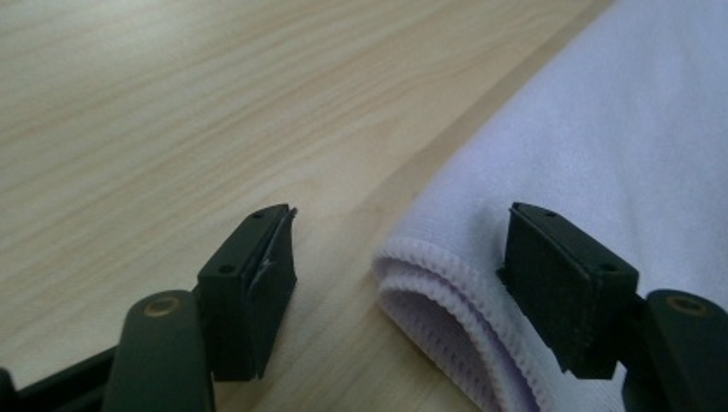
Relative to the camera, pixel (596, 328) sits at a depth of 65 millimeters.
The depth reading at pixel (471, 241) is 89 millimeters.
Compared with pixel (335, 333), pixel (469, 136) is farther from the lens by 42 millimeters.
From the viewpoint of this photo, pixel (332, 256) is 114 millimeters away.
